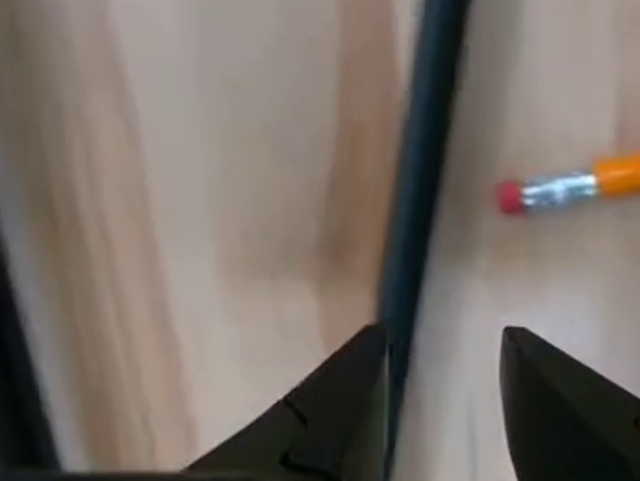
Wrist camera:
Prompt: whats closer to the camera the dark pen at (423, 155) or the surface at (89, 400)
A) the surface at (89, 400)
B) the dark pen at (423, 155)
Response: B

Prompt: What is the distance between the camera and the surface at (295, 188)?
A) 64.6 centimeters
B) 29.4 centimeters
C) 13.4 centimeters
D) 141.8 centimeters
Response: C

Prompt: How far back from the lens is the surface at (99, 231)?
A) 21.4 centimeters
B) 14.6 centimeters
C) 9.9 centimeters
Response: B

Prompt: I'm checking: the surface at (392, 381) further than 8 centimeters from the camera?
A) Yes
B) No
Response: A

Prompt: camera to the surface at (179, 194) distance pls
A) 7.0 centimeters
B) 1.8 centimeters
C) 3.5 centimeters
D) 13.9 centimeters
Response: D

